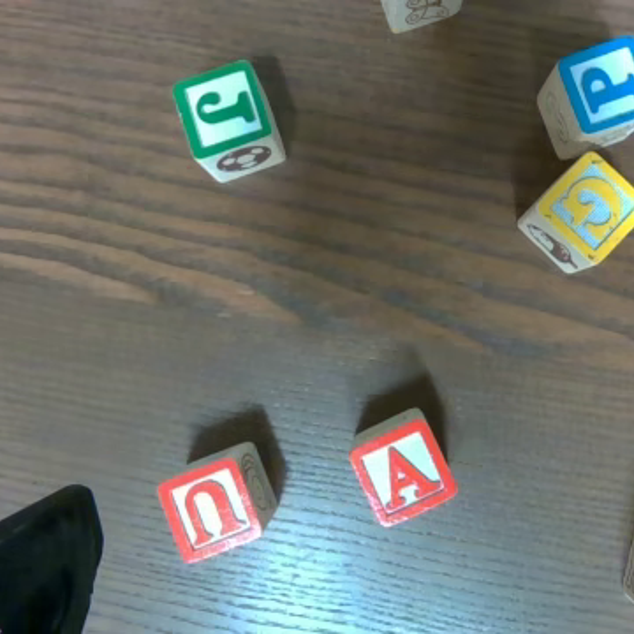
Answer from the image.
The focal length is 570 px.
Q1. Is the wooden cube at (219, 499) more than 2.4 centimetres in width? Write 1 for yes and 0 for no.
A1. 1

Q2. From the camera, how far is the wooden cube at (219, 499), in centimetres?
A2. ~20.0 centimetres

